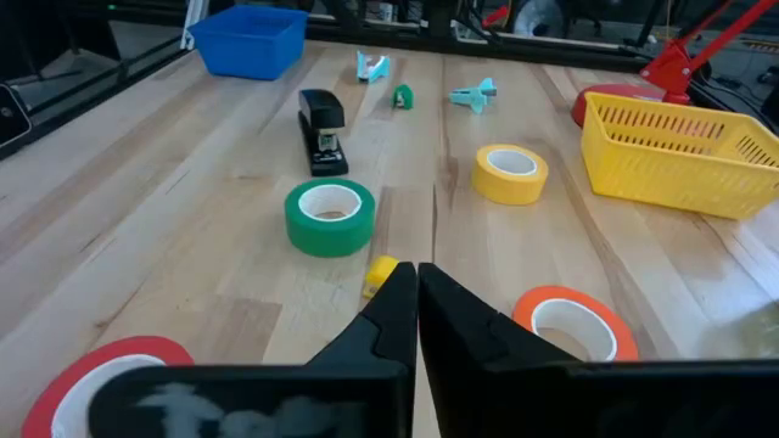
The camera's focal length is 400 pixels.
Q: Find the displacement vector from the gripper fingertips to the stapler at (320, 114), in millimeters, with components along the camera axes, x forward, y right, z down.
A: [213, -65, -102]
